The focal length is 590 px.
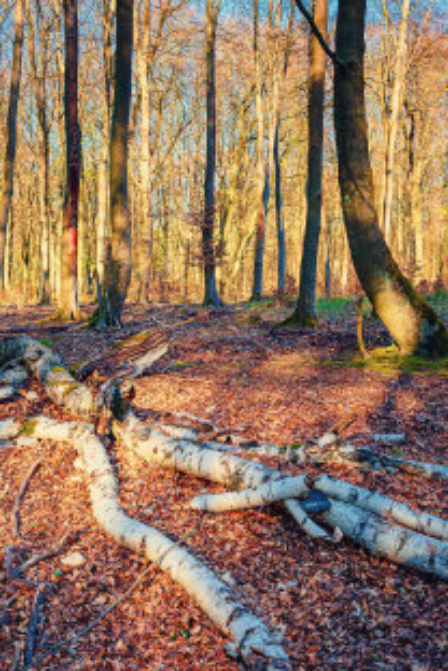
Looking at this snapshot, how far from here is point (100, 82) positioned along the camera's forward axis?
979 inches

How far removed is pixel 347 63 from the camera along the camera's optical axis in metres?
6.97

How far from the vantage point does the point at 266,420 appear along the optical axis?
18.4ft

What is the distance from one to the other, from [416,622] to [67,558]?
2.04 meters

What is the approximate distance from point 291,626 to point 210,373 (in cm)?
444

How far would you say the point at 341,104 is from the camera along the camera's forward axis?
7.06 m

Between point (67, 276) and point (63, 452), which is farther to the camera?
point (67, 276)

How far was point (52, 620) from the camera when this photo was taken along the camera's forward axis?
309cm

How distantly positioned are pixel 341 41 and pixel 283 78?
13.0 m

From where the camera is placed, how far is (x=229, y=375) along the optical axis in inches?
283

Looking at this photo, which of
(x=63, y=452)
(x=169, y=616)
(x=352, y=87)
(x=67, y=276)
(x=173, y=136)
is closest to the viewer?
(x=169, y=616)

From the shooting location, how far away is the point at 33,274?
36261 millimetres

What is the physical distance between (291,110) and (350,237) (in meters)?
20.0

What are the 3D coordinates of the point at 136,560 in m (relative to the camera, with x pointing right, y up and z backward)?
(-0.55, -1.39, -3.66)

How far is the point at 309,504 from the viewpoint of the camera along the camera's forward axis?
3841 mm

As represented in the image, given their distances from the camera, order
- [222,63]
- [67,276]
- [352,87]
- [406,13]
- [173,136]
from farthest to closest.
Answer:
[173,136]
[222,63]
[406,13]
[67,276]
[352,87]

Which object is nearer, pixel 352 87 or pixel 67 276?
pixel 352 87

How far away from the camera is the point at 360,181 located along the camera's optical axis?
23.3ft

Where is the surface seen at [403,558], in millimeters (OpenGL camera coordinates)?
(1005, -1252, -3397)

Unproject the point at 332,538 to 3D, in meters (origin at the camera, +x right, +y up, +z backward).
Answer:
(0.64, -1.22, -3.60)

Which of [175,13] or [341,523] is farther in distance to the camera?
[175,13]

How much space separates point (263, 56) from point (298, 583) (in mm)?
19890

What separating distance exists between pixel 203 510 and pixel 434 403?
114 inches
